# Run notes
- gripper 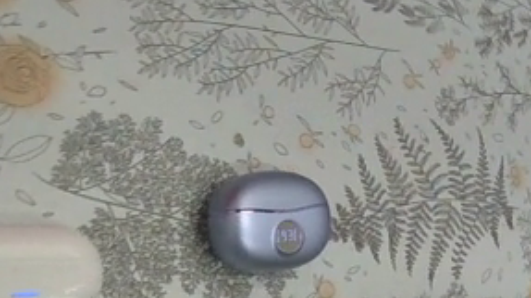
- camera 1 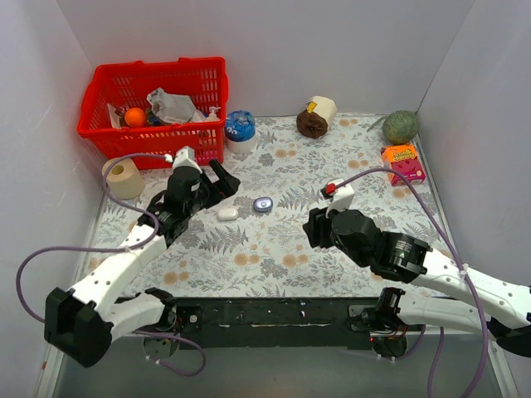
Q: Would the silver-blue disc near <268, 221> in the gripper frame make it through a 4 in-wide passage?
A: Yes.
